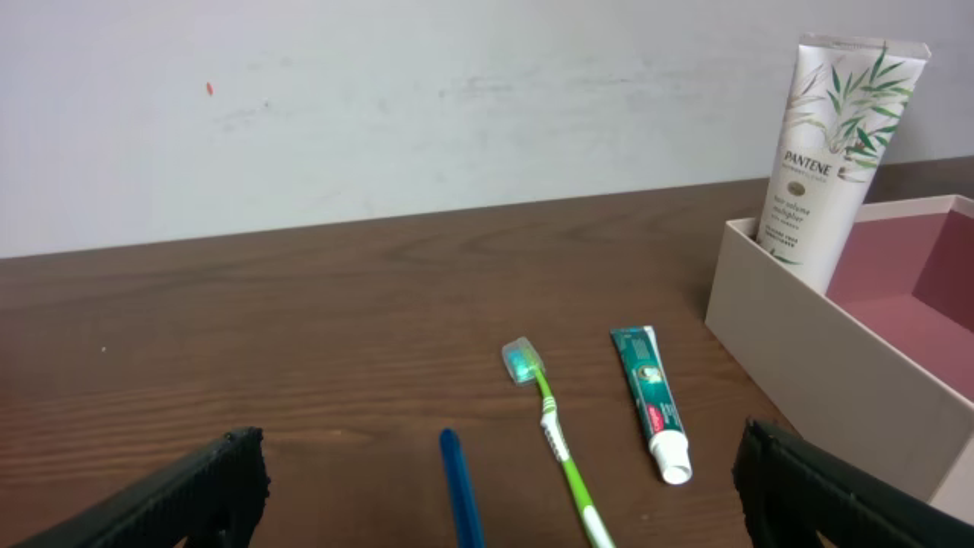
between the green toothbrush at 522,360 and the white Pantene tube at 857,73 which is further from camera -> green toothbrush
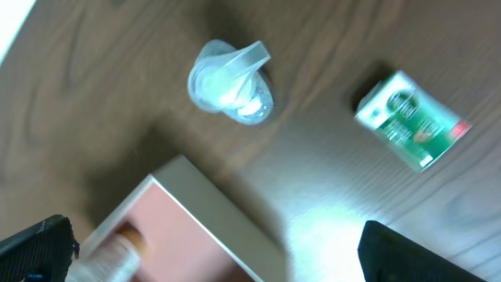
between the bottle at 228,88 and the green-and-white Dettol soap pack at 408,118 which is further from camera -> green-and-white Dettol soap pack
